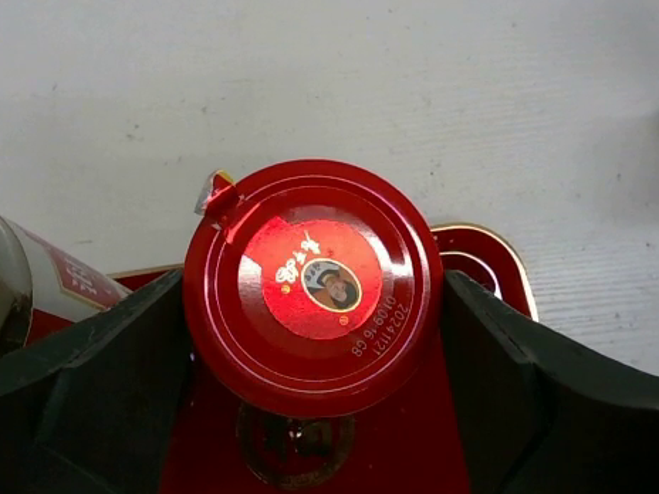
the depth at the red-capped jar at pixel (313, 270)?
Roughly 5.3 in.

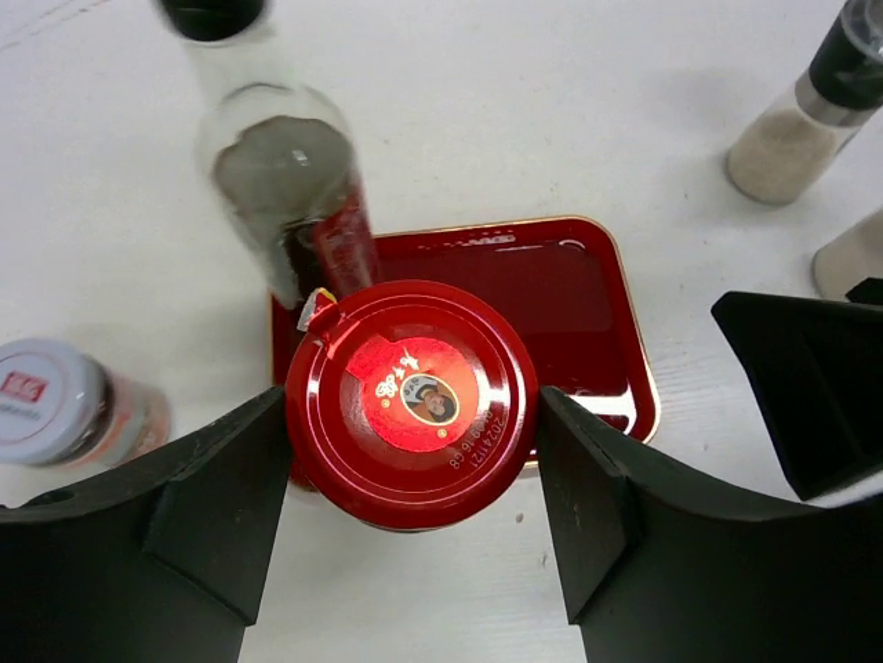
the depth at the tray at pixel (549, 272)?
Roughly 15.0 in.

